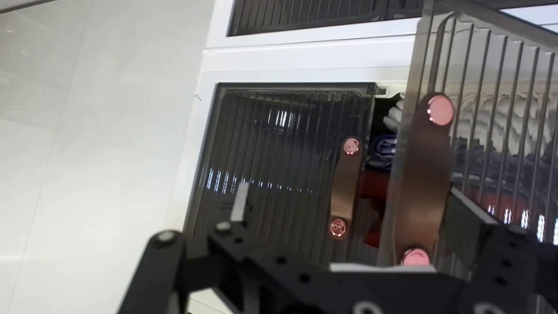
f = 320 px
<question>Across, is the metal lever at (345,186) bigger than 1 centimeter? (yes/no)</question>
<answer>yes</answer>
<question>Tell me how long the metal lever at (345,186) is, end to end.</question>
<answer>about 9.2 centimeters</answer>
